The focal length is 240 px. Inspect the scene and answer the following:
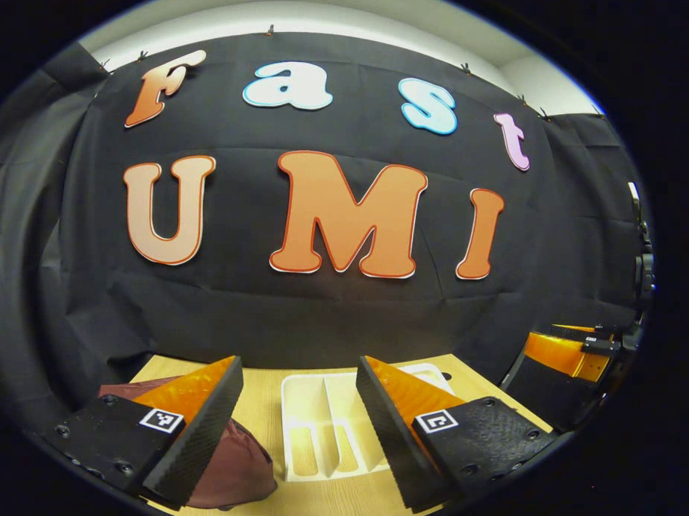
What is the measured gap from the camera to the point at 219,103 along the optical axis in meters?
0.406

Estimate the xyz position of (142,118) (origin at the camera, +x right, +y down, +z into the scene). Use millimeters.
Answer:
(-505, -448, 357)

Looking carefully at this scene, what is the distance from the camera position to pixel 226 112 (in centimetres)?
41.6

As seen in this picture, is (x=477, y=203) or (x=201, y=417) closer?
(x=201, y=417)

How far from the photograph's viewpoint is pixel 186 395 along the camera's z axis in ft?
0.258

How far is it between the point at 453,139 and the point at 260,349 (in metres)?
0.857

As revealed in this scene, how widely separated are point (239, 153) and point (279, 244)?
0.834ft

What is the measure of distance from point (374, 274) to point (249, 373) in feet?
1.609

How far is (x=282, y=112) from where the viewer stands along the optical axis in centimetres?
44.5

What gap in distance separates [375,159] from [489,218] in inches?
15.00

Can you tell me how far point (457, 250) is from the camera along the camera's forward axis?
610 millimetres

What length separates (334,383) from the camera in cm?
41.3

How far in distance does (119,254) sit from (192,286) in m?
0.253

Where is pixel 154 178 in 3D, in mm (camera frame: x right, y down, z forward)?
(-441, -230, 411)

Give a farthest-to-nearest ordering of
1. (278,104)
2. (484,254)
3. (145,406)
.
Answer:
(484,254) → (278,104) → (145,406)

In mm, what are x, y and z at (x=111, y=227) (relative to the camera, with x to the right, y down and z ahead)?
(-610, -104, 407)

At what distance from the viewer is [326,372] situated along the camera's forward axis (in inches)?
25.82

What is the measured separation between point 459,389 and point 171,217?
98.9 centimetres

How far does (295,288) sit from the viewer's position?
22.17 inches

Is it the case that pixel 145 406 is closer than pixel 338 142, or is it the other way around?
pixel 145 406

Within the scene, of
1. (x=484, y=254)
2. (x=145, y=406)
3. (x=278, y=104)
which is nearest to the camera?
(x=145, y=406)

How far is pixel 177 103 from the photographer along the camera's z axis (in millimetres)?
377

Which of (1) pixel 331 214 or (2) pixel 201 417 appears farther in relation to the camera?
(1) pixel 331 214
